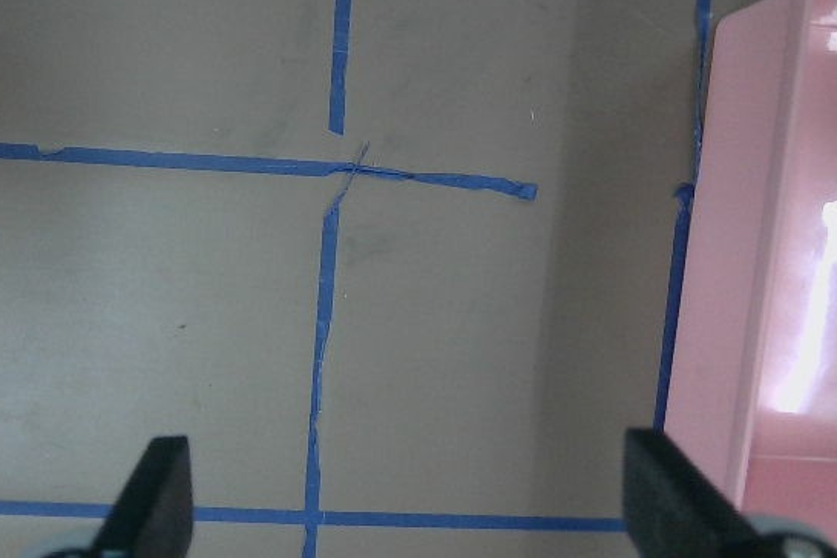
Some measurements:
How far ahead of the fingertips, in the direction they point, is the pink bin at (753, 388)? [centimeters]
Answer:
The pink bin at (753, 388): 21.9 centimeters.
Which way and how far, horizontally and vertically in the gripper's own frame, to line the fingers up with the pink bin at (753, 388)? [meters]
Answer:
Move the gripper 0.204 meters right and 0.071 meters down.
